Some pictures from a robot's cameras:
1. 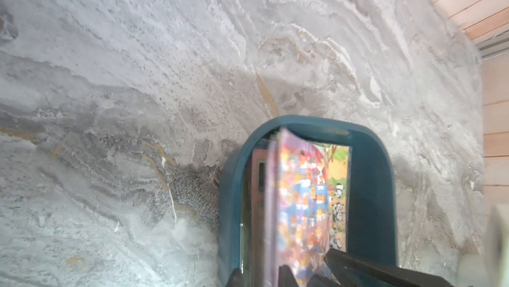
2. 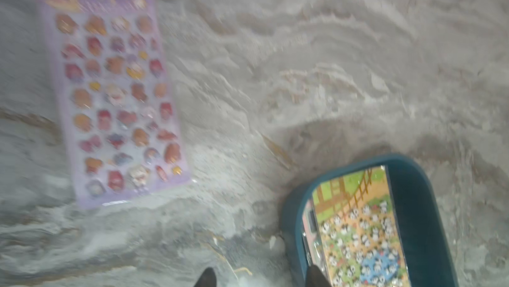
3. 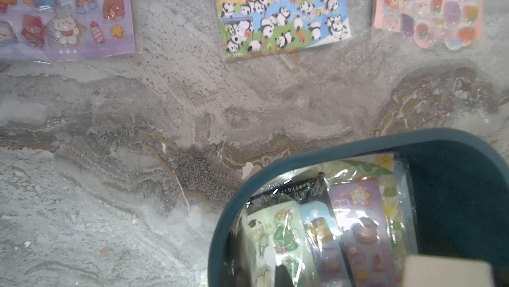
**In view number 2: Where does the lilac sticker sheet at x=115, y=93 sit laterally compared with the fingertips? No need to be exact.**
6 inches to the left

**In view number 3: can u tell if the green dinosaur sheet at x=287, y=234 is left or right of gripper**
right

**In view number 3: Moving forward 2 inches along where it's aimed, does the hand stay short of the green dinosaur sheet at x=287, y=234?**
no

